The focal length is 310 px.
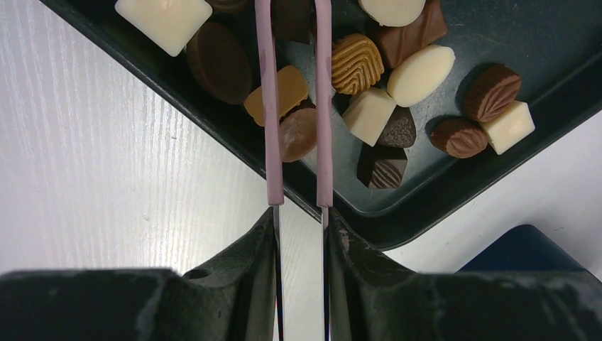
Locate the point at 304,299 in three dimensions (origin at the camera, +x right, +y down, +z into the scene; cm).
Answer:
(-0.1, 11.6, 27.7)

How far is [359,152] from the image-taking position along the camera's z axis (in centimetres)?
19.9

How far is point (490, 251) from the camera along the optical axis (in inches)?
11.29

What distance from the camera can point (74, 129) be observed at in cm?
15.7

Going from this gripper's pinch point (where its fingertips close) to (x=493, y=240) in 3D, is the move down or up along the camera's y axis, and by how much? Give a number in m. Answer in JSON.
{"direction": "down", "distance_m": 0.046}

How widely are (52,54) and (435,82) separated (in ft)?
0.614

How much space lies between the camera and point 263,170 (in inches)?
6.43

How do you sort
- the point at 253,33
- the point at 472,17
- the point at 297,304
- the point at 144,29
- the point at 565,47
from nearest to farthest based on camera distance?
1. the point at 144,29
2. the point at 253,33
3. the point at 472,17
4. the point at 565,47
5. the point at 297,304

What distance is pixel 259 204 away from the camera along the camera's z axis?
20.8 cm

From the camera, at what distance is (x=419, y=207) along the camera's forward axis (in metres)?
0.223

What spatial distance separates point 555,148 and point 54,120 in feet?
1.090

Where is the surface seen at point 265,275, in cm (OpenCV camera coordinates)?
(-1.1, 2.8, 8.1)

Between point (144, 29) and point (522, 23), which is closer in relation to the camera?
point (144, 29)

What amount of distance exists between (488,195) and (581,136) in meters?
0.080

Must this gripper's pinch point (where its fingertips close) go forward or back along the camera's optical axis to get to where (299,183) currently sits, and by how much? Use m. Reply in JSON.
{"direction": "forward", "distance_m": 0.037}

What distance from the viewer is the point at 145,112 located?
160mm

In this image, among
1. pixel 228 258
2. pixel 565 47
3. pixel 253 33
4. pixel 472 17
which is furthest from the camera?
pixel 565 47

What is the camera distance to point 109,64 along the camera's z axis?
0.145m

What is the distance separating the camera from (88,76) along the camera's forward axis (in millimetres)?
146

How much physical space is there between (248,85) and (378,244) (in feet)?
0.472

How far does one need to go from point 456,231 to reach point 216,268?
249 millimetres

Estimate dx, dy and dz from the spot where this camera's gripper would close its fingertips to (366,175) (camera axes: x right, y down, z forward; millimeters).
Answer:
(41, -16, 49)

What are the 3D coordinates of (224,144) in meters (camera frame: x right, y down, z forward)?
(-0.040, -0.013, 0.152)

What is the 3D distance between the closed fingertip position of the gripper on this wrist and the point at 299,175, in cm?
4.2

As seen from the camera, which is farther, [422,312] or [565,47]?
[565,47]

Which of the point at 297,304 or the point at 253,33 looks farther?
the point at 297,304

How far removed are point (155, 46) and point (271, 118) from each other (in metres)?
0.063
